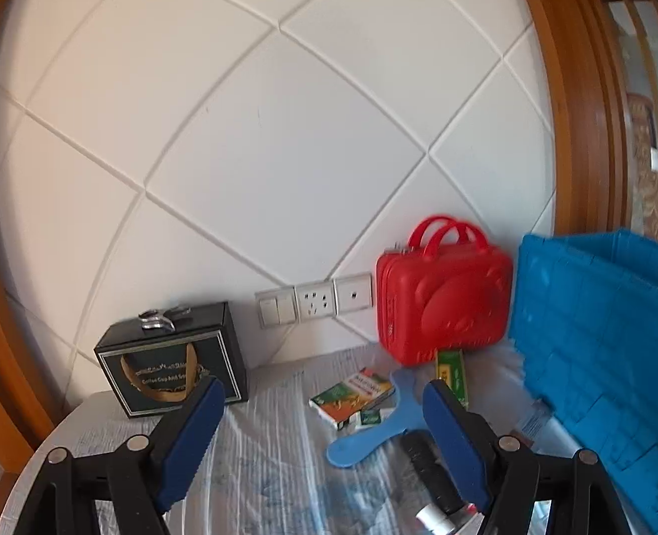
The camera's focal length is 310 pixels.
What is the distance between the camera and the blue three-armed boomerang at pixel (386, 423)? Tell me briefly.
Somewhere near 17 inches.
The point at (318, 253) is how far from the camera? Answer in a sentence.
It's about 25 inches away.
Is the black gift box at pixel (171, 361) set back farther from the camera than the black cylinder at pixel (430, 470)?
Yes
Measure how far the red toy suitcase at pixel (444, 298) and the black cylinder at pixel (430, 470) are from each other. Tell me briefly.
12 inches
